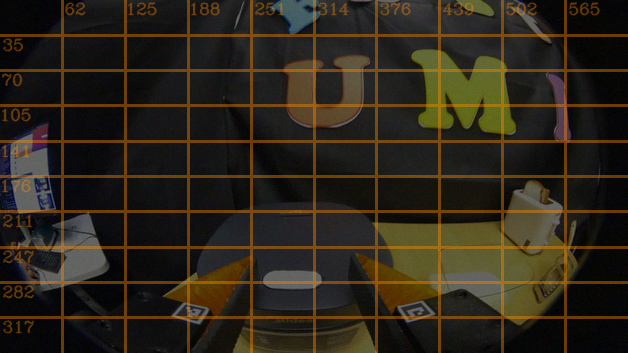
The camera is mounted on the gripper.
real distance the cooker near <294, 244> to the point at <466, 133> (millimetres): 563
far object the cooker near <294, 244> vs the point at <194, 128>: point at <194, 128>
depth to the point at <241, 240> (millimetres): 219
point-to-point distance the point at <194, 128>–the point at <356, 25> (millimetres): 731
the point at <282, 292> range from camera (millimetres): 142
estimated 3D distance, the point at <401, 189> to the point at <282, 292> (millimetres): 524
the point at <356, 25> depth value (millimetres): 511
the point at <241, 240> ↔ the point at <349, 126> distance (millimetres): 486
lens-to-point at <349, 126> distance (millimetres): 588
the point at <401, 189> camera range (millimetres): 575
